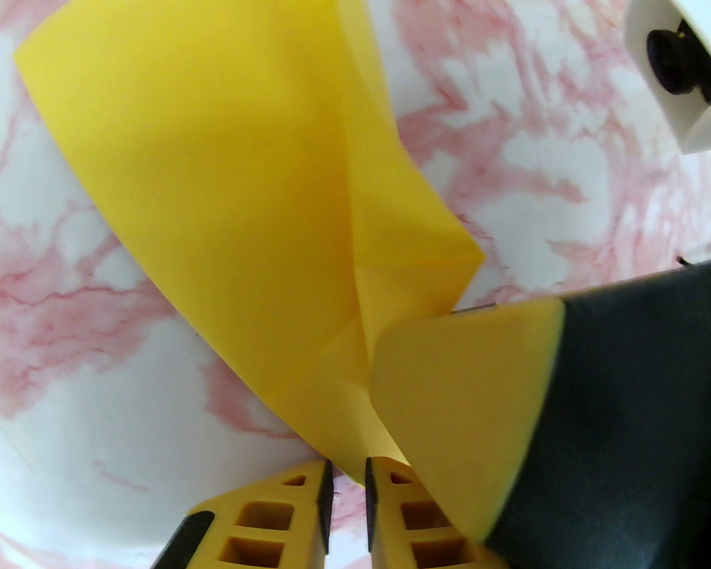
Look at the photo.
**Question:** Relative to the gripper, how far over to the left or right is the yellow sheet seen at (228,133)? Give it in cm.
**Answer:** left: 1.7

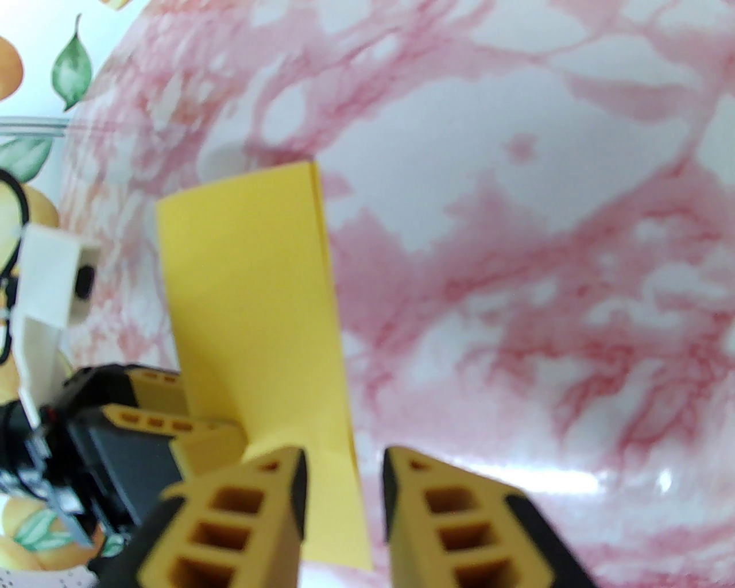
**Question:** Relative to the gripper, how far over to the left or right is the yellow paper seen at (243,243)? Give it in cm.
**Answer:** left: 4.5

